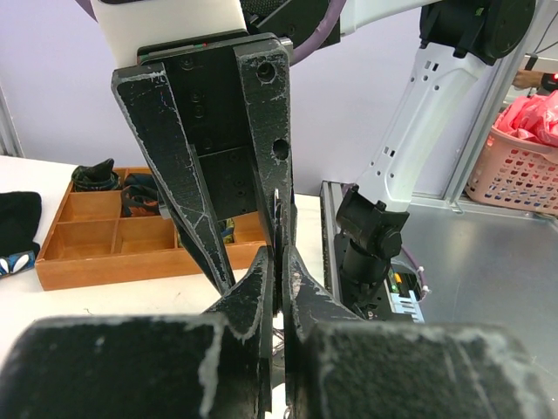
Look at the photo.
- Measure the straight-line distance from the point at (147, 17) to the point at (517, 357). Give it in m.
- Around 0.149 meters.
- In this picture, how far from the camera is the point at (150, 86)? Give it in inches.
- Estimated at 5.0 inches.
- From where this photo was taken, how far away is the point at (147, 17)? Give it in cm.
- It's 12.8 centimeters away.
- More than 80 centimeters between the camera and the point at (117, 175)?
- No
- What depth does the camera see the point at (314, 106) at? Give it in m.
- Around 0.700 meters.
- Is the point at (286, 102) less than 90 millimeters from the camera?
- No
